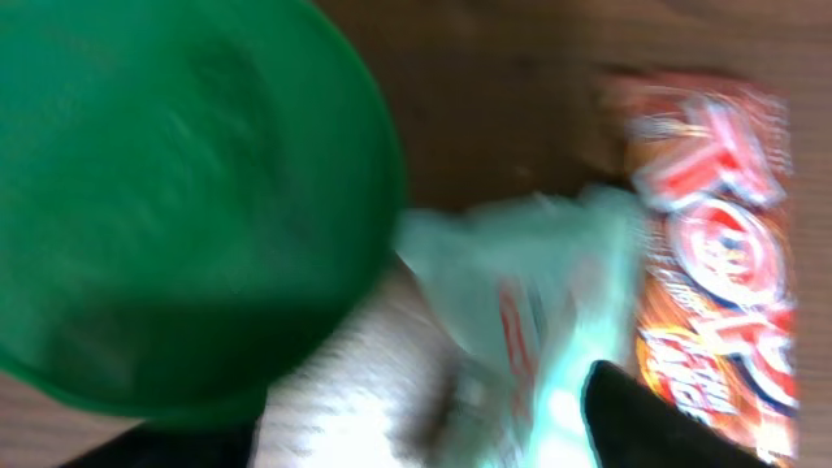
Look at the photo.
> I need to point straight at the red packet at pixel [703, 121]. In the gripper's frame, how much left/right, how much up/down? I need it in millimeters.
Right 95 millimeters / up 45 millimeters.
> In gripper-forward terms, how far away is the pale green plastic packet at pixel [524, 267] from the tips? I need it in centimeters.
3.3 centimeters.
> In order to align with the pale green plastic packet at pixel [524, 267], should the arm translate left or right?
Right.
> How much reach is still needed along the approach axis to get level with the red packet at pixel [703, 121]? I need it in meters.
0.071 meters.
